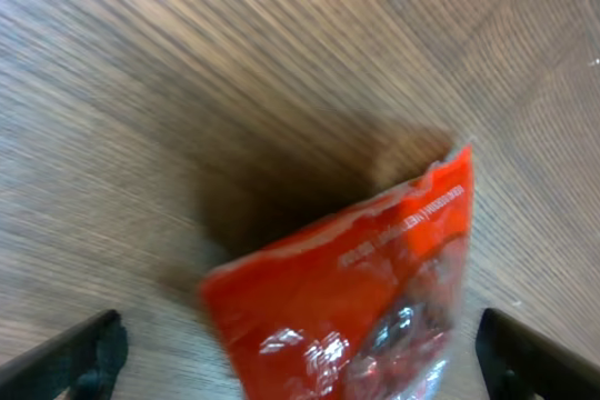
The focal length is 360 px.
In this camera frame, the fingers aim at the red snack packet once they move up.
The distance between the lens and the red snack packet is 9 centimeters.
